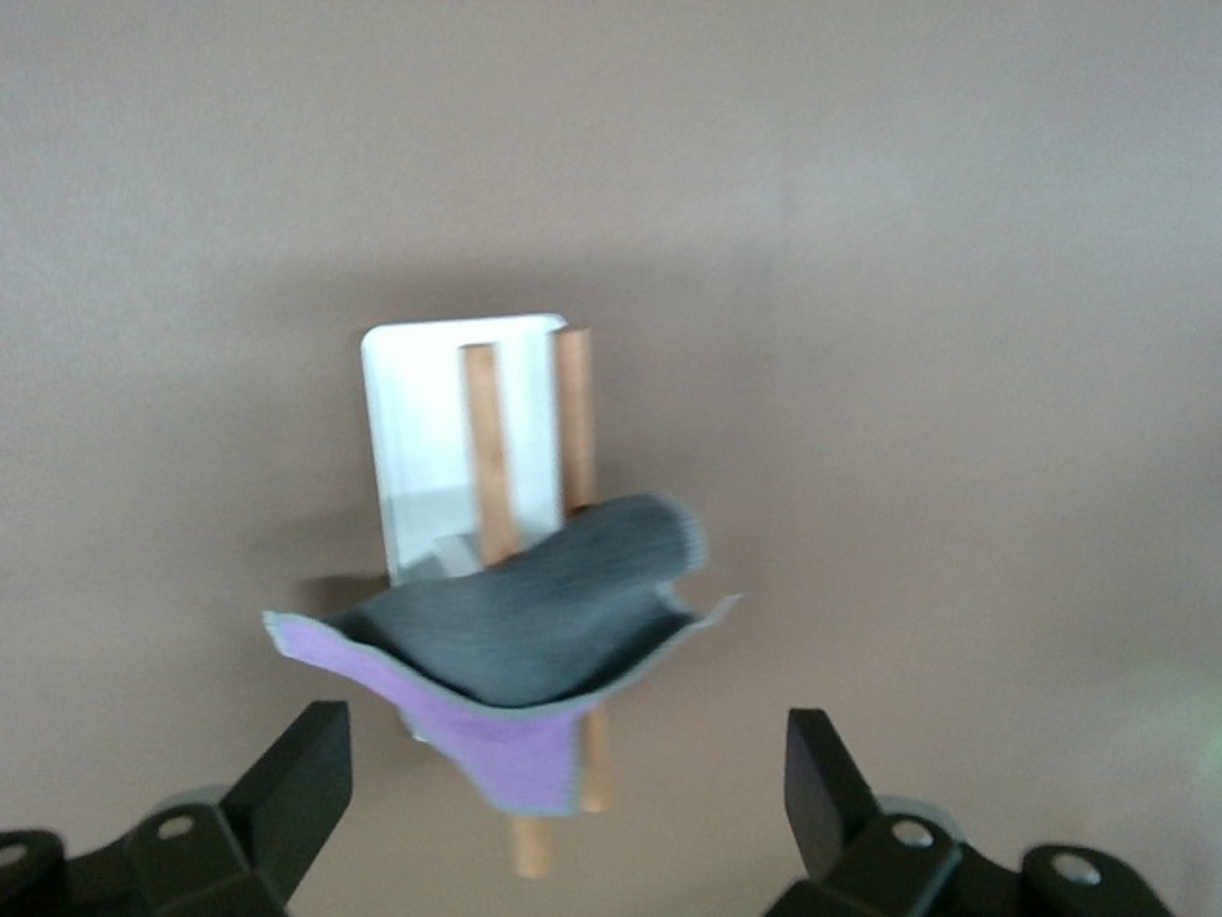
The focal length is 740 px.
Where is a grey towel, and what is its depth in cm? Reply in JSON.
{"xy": [554, 621], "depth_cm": 29.9}
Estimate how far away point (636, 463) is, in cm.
44.6
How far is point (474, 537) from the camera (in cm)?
41.6
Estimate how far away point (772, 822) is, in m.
0.559
